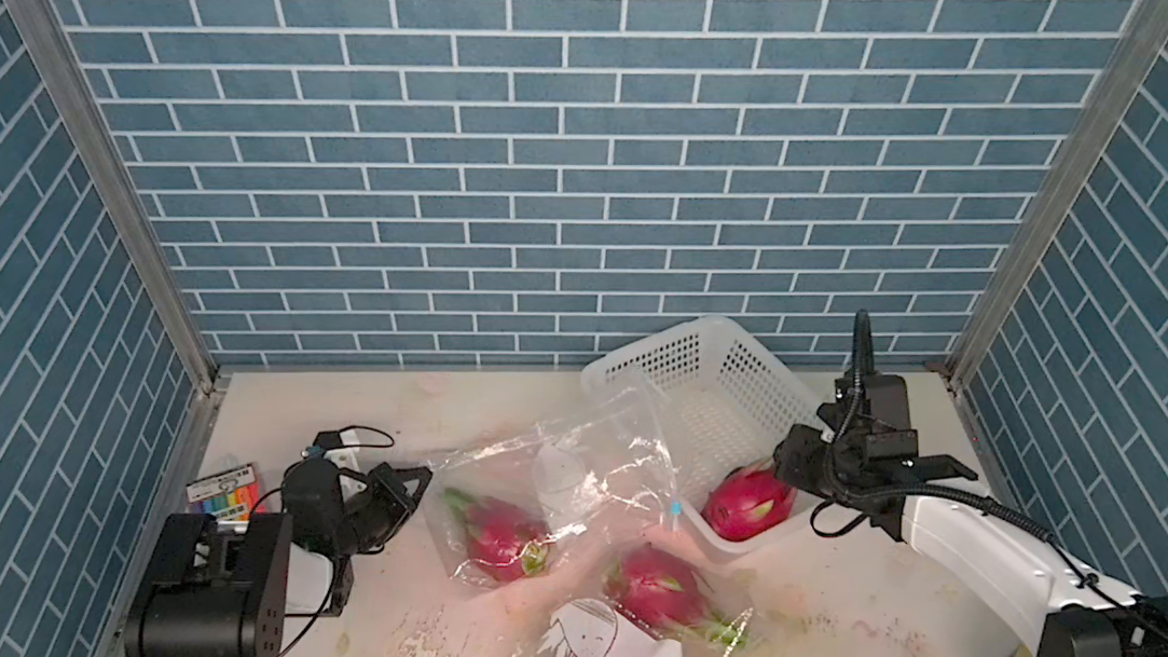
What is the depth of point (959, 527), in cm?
60.3
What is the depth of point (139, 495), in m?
1.086
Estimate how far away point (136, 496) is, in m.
1.083
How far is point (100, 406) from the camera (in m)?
0.995
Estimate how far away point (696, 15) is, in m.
0.864
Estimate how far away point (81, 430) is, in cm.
94.3
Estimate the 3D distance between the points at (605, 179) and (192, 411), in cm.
72.9
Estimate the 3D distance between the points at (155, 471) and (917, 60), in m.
1.118
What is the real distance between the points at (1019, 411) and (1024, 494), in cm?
11.9
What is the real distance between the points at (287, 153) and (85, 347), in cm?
34.2
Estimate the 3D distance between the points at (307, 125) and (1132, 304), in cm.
98.6
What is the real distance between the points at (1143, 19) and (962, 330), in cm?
46.4
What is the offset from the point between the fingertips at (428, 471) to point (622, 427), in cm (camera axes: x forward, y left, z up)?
0.8, -25.1, 5.7
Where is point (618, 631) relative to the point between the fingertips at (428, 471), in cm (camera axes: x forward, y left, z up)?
-16.0, -23.2, -16.7
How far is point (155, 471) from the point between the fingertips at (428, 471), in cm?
42.3
